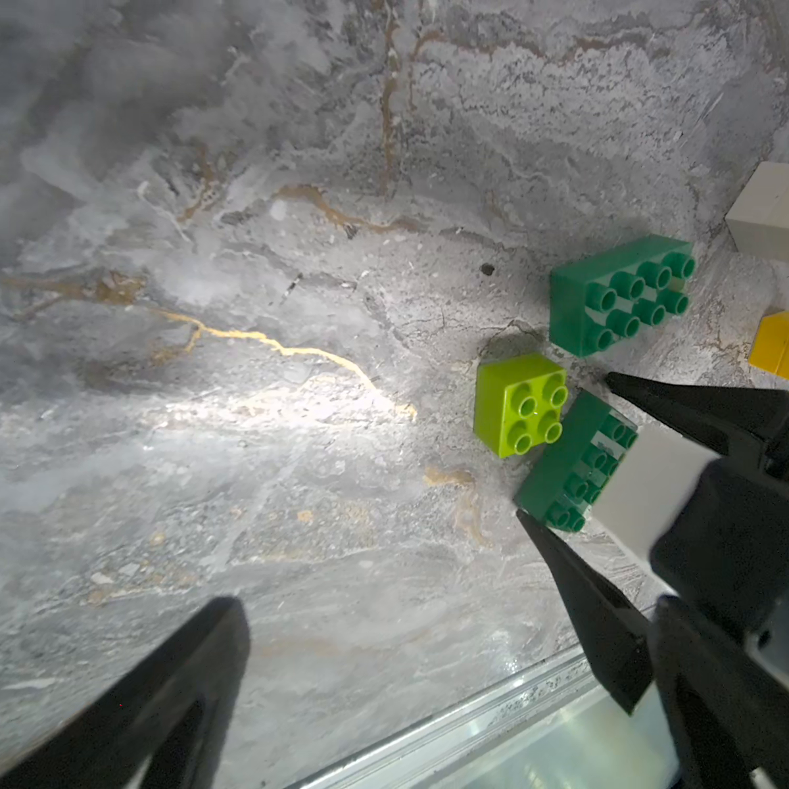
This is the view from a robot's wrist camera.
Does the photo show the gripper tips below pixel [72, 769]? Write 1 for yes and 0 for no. 0
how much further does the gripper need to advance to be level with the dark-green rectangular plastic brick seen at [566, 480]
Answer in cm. 10.3
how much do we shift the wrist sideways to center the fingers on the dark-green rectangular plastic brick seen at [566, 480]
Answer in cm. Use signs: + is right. 5.4
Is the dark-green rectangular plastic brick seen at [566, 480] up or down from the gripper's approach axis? down
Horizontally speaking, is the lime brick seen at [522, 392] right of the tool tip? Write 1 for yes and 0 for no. 1
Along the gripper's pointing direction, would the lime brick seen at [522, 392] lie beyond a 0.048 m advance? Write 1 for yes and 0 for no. 1
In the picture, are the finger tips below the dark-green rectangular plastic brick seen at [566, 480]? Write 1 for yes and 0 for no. 1
